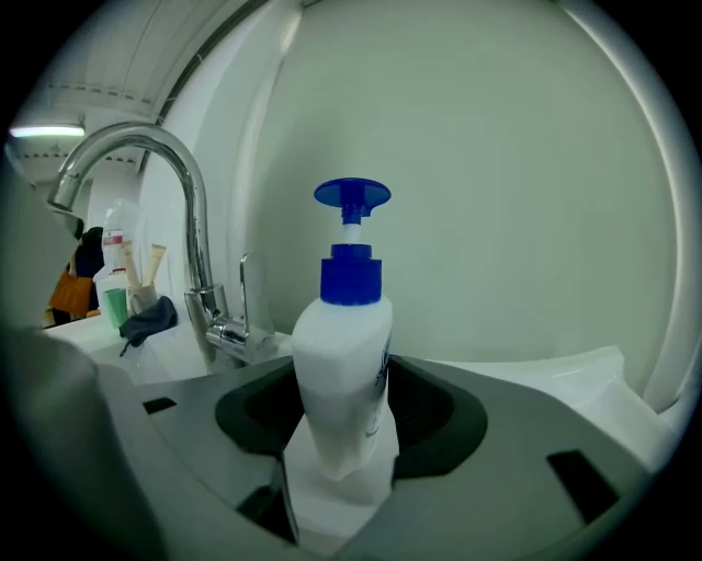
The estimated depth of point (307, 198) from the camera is 29.3 centimetres.
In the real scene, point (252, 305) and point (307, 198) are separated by 23.8 centimetres, point to point.
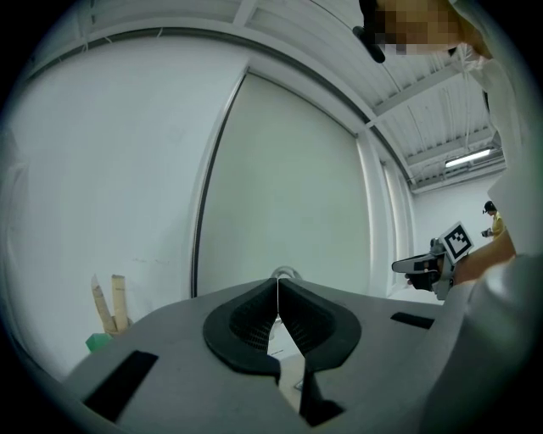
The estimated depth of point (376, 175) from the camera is 123.6 centimetres.
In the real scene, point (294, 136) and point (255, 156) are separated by 40.4 centimetres, point to point.
